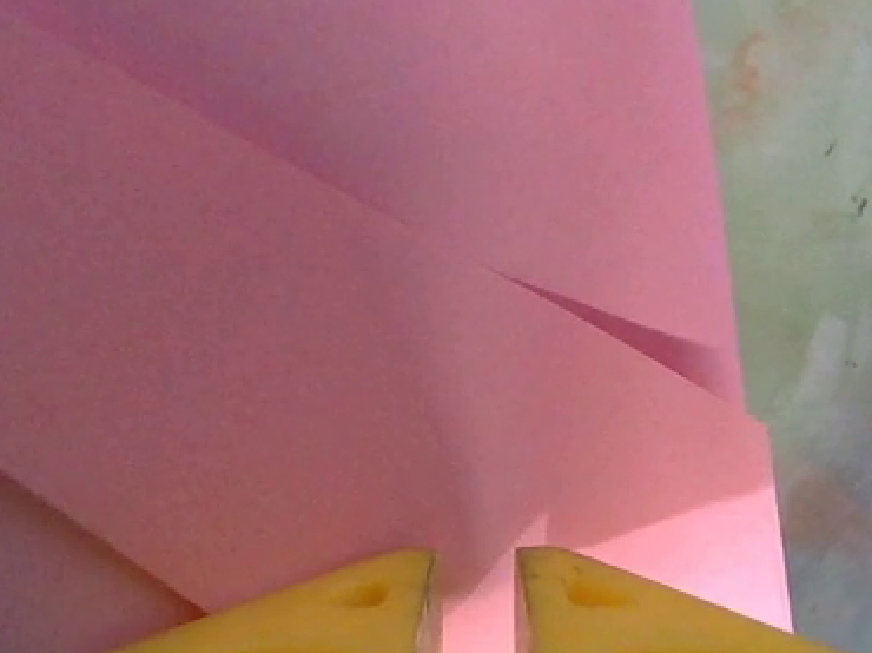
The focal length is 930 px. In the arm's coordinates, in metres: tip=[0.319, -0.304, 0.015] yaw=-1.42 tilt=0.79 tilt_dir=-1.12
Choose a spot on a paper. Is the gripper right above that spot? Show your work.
Paper: at (210, 364)
Where the gripper would land: (469, 530)
Error right in the picture ≈ -0.027 m
Error up in the picture ≈ 0.026 m
Picture right, in the arm's axes = (cos(yaw), sin(yaw)) = (cos(-1.42), sin(-1.42)) = (0.150, -0.989)
Picture up, in the arm's axes = (-sin(yaw), cos(yaw)) = (0.989, 0.150)
Move = error right · picture right + error up · picture up = -0.027 · (0.150, -0.989) + 0.026 · (0.989, 0.150) = (0.022, 0.031) m
Goal = tip + move = (0.319, -0.304) + (0.022, 0.031) = (0.341, -0.273) m
Length of the move = √(0.022² + 0.031²) = 0.038 m
Lined up (within 0.02 m)? 0.038 ≥ 0.02, so no
